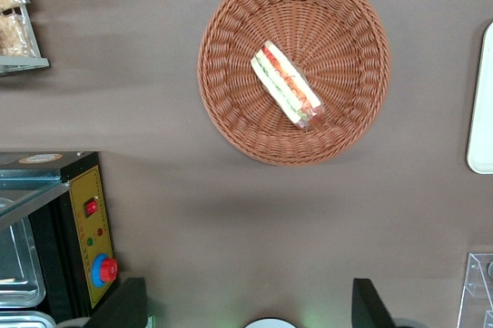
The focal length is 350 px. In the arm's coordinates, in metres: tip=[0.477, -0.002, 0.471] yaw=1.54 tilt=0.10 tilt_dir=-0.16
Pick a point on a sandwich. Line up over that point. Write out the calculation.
Sandwich: pixel (287, 85)
Going straight down, the gripper lands at: (272, 132)
Error right in the image ~ 0.024 m
Error up in the image ~ 0.081 m
Image right, in the arm's axes = (cos(yaw), sin(yaw)) = (cos(1.54), sin(1.54)) = (0.031, 1.000)
Image up, in the arm's axes = (-sin(yaw), cos(yaw)) = (-1.000, 0.031)
Move = error right * image right + error up * image up = 0.024 * (0.031, 1.000) + 0.081 * (-1.000, 0.031) = (-0.080, 0.027) m
New position = tip + move = (0.477, -0.002) + (-0.080, 0.027) = (0.397, 0.025) m
Distance to move = sqrt((-0.080)**2 + 0.027**2) = 0.084 m
Lined up to begin with (within 0.02 m)? 0.084 >= 0.02, so no
